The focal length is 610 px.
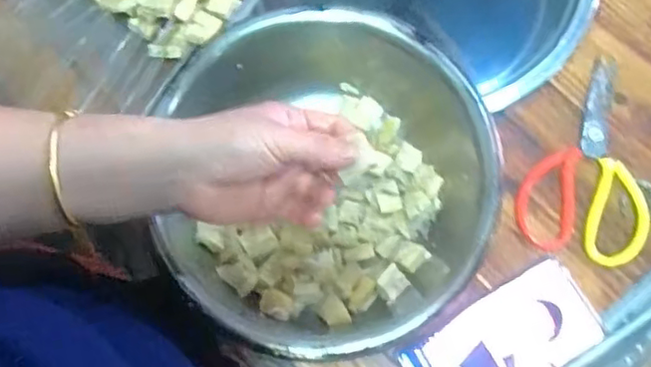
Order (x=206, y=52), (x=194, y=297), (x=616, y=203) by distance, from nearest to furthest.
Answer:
(x=194, y=297) → (x=206, y=52) → (x=616, y=203)

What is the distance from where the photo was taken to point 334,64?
0.55 meters

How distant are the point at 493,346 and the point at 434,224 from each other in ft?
0.37

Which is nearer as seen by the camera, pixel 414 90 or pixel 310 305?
pixel 310 305

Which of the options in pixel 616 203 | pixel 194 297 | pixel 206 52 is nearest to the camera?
pixel 194 297

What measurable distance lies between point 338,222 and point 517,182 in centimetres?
16.7

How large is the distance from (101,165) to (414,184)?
10.95 inches

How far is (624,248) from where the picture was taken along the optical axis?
1.783 feet

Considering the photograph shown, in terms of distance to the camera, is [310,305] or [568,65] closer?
[310,305]

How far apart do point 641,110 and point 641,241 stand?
5.09 inches

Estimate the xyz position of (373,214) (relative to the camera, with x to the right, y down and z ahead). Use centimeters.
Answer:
(4.2, 2.7, 53.7)

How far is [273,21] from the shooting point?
500mm

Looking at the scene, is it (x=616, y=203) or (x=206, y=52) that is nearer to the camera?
(x=206, y=52)

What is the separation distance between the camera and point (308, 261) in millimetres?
515

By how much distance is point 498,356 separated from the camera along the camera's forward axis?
1.700ft

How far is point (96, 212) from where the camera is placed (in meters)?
0.38

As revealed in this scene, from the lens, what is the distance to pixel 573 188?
55.7 centimetres

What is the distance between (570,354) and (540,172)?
0.16 m

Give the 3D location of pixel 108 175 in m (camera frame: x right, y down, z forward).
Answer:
(-0.132, -0.005, 0.369)

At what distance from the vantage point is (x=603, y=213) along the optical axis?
550 mm

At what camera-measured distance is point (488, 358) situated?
51.7 cm

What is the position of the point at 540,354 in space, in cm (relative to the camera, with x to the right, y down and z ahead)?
(18.3, 14.5, 52.6)

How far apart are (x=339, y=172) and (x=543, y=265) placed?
232 millimetres
